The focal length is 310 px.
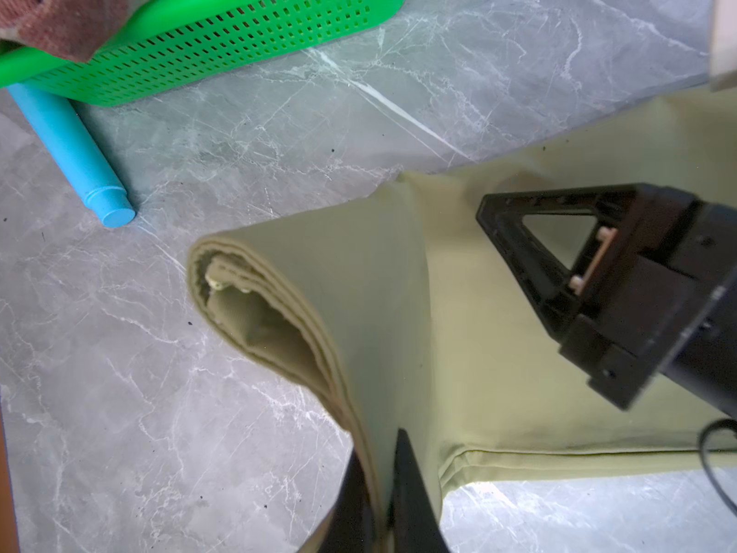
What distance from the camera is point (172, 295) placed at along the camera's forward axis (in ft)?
0.939

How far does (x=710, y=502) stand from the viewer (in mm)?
201

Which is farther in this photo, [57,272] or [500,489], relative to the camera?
[57,272]

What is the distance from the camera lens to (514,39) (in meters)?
0.225

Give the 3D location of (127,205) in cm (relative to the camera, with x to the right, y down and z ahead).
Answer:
(-21.1, -5.9, 28.2)

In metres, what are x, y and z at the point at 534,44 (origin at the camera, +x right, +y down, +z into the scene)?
(0.124, -0.162, 0.223)

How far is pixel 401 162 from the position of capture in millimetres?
243

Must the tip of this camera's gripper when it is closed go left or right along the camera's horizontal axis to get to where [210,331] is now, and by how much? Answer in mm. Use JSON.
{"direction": "left", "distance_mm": 141}

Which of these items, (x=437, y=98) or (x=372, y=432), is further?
(x=437, y=98)

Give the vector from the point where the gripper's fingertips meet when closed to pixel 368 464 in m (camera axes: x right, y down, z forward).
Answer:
(-0.003, -0.010, -0.024)

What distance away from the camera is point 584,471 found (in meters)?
0.213

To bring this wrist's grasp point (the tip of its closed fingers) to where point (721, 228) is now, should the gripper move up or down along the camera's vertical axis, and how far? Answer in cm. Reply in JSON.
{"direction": "up", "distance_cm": 6.1}

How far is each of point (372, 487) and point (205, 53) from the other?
0.282m

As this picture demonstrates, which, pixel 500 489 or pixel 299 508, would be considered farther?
pixel 299 508

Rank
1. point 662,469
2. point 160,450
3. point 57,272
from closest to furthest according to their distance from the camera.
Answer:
point 662,469 < point 160,450 < point 57,272

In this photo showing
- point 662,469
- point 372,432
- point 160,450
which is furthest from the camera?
point 160,450

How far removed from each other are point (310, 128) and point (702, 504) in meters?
0.382

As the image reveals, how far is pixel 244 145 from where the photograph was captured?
0.271 m

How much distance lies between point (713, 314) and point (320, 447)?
0.252 meters

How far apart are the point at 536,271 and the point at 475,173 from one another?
0.109m

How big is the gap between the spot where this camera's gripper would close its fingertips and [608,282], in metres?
0.099

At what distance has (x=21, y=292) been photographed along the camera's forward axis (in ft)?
1.053

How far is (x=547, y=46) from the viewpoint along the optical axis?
8.69 inches

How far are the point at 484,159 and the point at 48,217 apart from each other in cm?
40.8

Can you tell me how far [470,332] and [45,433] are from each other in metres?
0.410

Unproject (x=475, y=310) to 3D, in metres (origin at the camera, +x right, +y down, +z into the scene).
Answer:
(0.078, 0.023, 0.222)

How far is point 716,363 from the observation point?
9.6 centimetres
